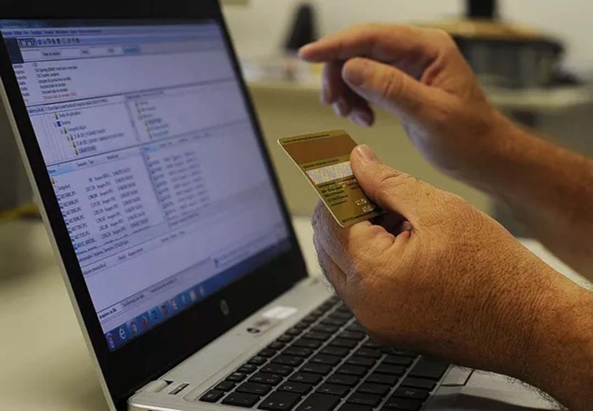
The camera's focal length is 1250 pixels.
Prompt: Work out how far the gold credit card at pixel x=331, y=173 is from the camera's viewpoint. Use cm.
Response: 61.5

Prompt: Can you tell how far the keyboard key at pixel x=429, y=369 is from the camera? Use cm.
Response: 66.4

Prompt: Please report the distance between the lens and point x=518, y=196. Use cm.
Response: 96.0

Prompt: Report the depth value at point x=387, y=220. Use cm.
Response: 63.9

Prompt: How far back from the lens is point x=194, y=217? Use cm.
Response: 72.0

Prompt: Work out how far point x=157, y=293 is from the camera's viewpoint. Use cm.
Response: 66.8

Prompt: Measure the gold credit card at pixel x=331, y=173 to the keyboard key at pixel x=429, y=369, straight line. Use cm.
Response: 12.5

